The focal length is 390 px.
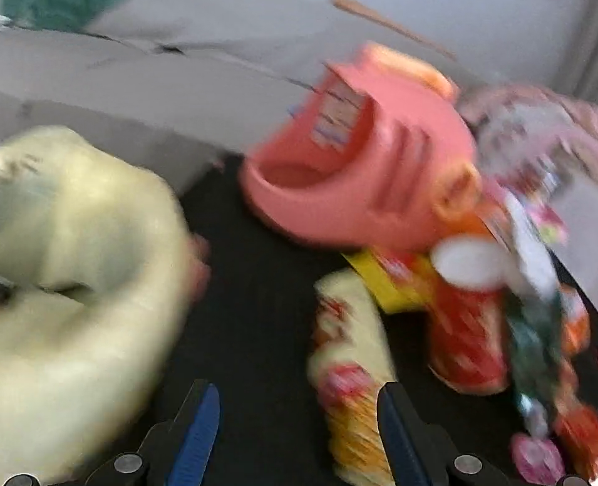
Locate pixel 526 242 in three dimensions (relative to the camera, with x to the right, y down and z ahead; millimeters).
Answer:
(120, -3, 178)

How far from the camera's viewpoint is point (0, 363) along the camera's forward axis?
0.399ft

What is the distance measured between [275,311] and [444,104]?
0.23 meters

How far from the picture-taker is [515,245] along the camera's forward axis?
17.9cm

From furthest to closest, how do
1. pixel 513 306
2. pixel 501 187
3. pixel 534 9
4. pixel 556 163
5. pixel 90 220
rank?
pixel 534 9 > pixel 556 163 > pixel 501 187 > pixel 90 220 > pixel 513 306

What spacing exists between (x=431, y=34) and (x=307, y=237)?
1.24 meters

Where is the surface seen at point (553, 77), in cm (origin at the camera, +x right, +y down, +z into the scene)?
(97.3, -67.0, 115.4)

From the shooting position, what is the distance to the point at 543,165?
0.64 meters

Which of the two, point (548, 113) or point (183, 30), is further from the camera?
point (183, 30)

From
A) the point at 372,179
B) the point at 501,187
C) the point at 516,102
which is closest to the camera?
the point at 372,179

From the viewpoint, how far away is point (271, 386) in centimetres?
20.4

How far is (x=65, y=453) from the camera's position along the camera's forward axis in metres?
0.16

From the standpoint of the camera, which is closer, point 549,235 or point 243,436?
point 243,436

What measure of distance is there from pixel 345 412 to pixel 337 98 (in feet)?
1.01

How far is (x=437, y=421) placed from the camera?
0.21 meters

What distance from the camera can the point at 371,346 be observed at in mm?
216

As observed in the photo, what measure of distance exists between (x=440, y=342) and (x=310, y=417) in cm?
9.8

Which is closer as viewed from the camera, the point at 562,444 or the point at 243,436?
the point at 243,436

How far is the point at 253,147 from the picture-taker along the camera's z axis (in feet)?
2.13

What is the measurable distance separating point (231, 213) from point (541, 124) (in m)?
0.68

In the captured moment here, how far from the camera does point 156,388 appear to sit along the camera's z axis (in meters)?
0.20

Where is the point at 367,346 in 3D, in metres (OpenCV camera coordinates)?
(0.040, 0.059, 0.214)

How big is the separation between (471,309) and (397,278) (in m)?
0.09
